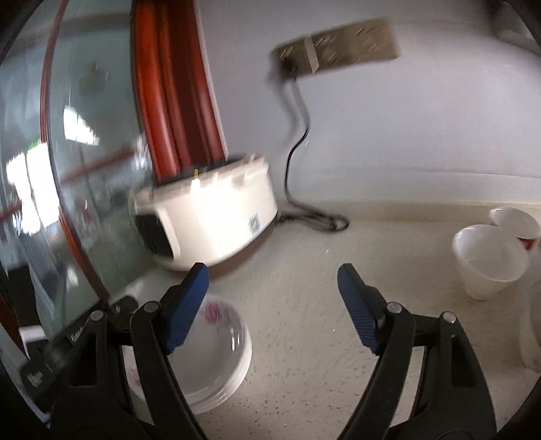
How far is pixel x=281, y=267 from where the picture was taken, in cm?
about 34 cm
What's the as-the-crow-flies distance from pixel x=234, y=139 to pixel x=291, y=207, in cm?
about 24 cm
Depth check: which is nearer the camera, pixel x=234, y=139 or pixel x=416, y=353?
pixel x=416, y=353
